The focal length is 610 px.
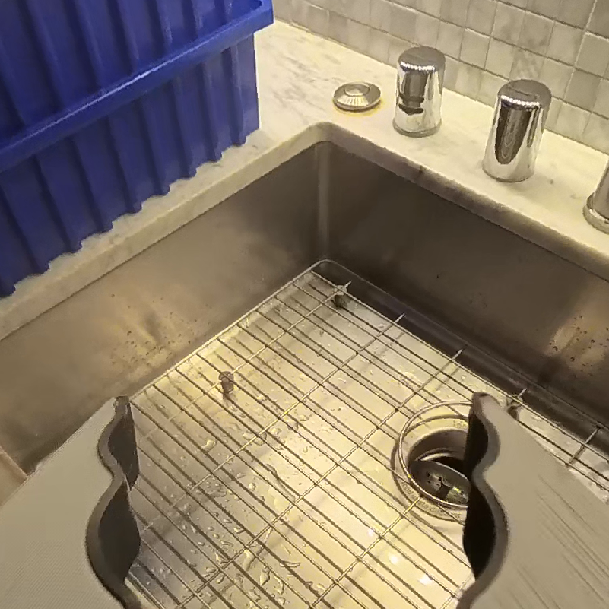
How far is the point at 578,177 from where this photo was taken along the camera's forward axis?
575 millimetres

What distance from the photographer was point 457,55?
66.7 cm

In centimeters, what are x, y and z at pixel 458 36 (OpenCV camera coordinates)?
(14.5, -23.5, 65.6)

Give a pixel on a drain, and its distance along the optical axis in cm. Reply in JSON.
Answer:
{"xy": [433, 461], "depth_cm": 57.2}

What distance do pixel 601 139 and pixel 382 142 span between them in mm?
193

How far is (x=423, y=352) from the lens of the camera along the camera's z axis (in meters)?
0.659

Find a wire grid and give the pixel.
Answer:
[287, 489]

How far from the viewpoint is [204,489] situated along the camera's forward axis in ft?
1.793

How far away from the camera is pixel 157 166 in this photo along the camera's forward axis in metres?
0.550

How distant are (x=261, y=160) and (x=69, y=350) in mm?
245

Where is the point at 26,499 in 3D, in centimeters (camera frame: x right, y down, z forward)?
(-4.5, 3.2, 9.5)

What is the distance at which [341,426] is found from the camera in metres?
0.595

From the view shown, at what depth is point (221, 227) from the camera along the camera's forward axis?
61.3 centimetres

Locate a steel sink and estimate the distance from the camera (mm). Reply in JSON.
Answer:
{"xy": [287, 220], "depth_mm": 683}

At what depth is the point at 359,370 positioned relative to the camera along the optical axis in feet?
2.117
